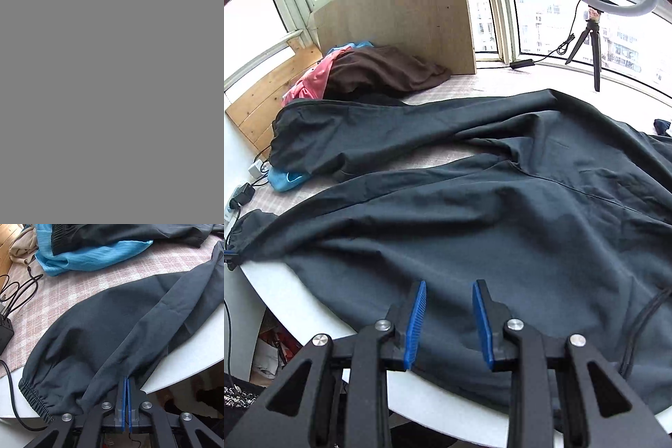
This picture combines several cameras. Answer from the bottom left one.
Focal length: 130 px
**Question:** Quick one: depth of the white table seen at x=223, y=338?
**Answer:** Roughly 11.8 centimeters.

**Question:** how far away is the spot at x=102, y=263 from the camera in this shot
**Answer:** Roughly 17.1 centimeters.

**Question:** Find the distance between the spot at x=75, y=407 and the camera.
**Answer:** Roughly 12.0 centimeters.

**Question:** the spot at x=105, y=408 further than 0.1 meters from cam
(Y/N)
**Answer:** N.

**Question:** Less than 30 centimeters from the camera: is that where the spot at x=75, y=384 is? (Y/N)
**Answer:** Y.

